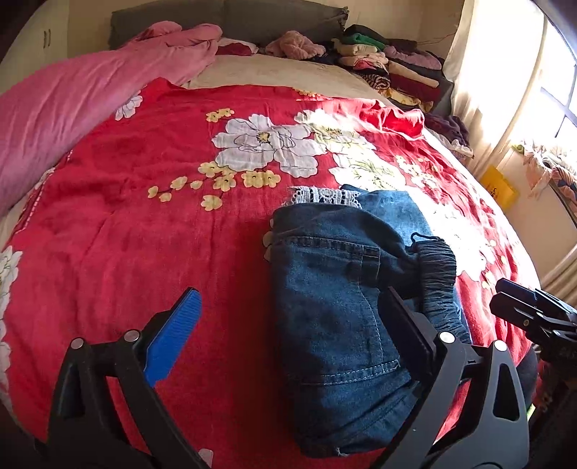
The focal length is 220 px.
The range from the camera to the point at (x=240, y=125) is 314mm.
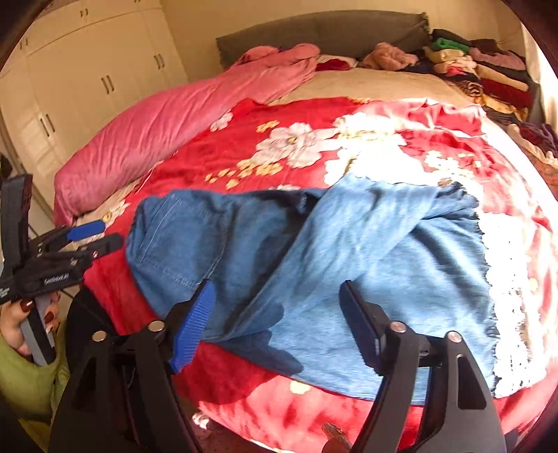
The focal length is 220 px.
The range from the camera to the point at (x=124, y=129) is 459mm.
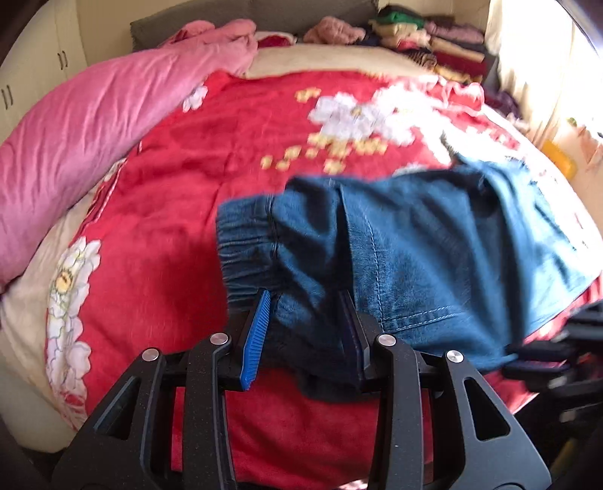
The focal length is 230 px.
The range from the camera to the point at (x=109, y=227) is 211mm.
